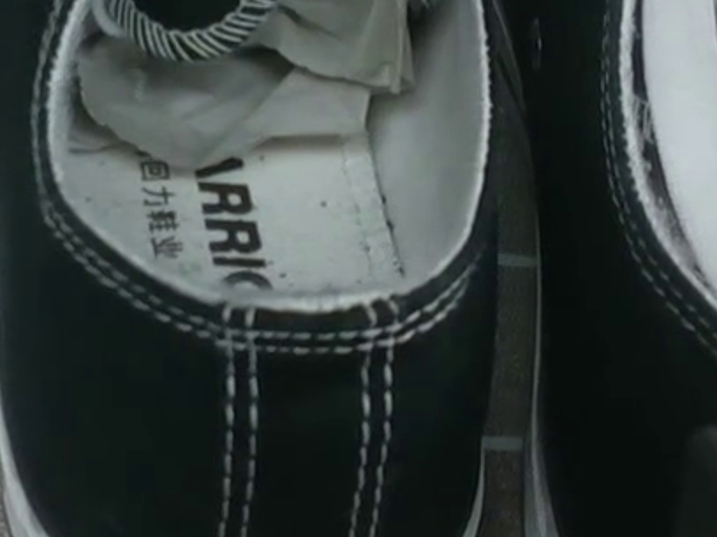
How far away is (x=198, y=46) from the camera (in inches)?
10.18

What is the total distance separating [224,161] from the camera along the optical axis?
264mm

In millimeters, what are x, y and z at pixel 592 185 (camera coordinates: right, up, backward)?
(34, 12, -229)

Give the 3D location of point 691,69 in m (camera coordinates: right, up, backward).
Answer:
(0.047, 0.028, -0.227)

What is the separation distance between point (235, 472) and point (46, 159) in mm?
48

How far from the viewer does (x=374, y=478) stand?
0.658ft

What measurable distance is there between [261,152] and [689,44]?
7.4cm

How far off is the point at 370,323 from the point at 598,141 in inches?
2.20

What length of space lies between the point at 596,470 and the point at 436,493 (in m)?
0.03

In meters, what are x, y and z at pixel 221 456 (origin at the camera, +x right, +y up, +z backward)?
(-0.017, -0.023, -0.194)

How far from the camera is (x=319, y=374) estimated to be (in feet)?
0.62

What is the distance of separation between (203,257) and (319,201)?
0.02m

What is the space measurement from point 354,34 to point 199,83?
0.03 m

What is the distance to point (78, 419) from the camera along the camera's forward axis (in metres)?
0.20

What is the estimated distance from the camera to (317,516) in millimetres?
201

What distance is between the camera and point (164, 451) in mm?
195

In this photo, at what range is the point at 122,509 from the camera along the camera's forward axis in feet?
0.67

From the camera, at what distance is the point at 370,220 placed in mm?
263
